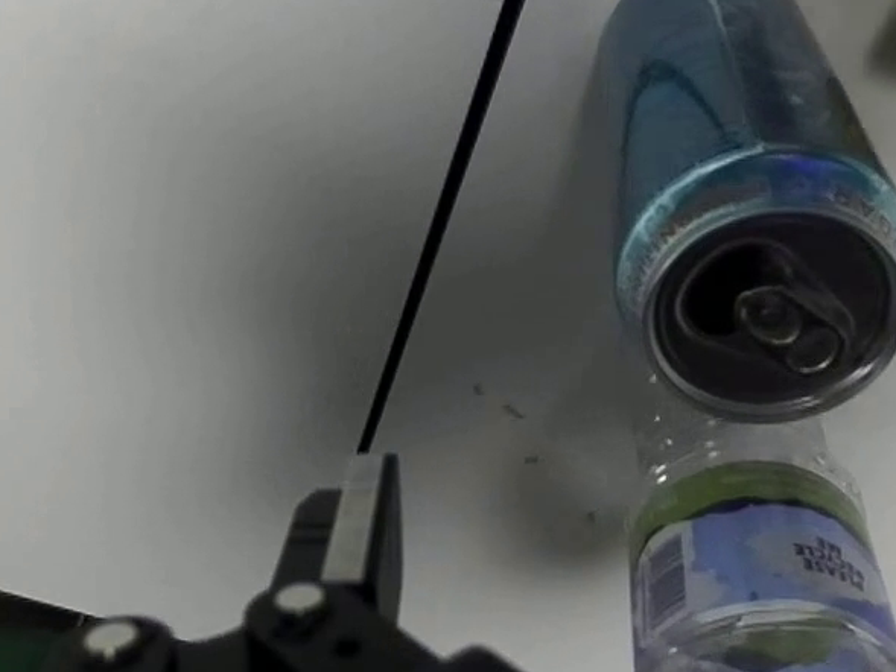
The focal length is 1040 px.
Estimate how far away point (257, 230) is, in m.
0.409
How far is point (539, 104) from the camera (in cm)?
37.0
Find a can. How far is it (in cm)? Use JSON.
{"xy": [765, 239], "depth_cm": 21.1}
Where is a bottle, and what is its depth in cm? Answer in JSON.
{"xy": [765, 630], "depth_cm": 25.8}
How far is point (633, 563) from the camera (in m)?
0.316
